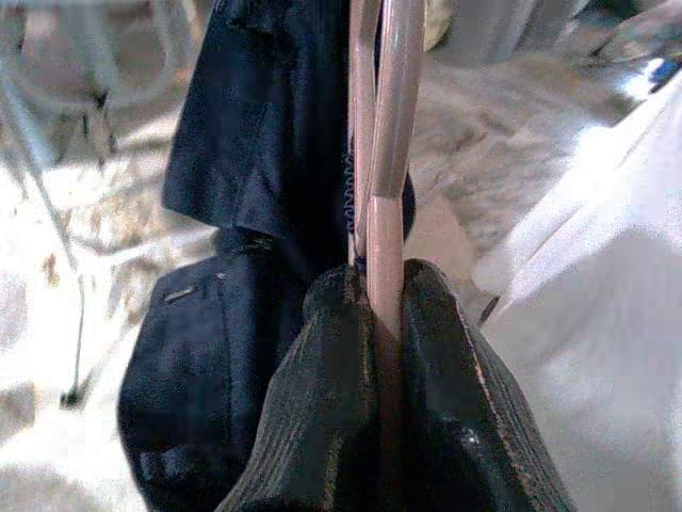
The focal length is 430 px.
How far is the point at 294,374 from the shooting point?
6.4 centimetres

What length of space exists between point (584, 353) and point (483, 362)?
0.447m

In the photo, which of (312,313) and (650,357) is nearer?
(312,313)

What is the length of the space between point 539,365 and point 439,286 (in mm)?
498

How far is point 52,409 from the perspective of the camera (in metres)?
0.798

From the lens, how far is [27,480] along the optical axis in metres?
0.721

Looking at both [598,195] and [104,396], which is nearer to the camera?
[598,195]

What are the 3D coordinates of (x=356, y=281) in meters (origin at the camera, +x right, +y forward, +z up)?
(0.003, 0.082, -0.006)

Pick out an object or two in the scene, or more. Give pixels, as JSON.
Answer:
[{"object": "pink hanger", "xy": [385, 128]}]

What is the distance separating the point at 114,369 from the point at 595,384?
0.833 metres

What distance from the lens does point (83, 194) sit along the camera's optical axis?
1.185 m

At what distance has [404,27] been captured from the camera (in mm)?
69

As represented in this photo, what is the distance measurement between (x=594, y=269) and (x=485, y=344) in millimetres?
477

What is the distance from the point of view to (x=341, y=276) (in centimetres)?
8.3

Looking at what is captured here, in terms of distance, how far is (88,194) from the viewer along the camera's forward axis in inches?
46.71

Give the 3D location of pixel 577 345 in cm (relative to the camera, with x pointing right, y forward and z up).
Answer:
(24.8, 45.2, -9.9)

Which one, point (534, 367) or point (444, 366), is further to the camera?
point (534, 367)

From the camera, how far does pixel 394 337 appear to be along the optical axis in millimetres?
74
